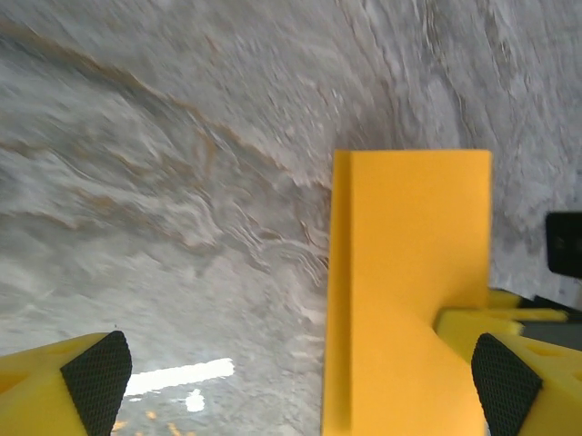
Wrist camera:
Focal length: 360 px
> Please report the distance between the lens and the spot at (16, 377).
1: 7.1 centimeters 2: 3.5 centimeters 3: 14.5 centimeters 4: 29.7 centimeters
1
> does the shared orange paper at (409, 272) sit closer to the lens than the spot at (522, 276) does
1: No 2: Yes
2
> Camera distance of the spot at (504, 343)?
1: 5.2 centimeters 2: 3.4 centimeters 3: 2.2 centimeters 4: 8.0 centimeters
4
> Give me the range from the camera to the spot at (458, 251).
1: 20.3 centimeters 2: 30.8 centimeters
1
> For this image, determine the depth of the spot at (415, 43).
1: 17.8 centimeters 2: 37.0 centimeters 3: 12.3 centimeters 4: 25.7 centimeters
4
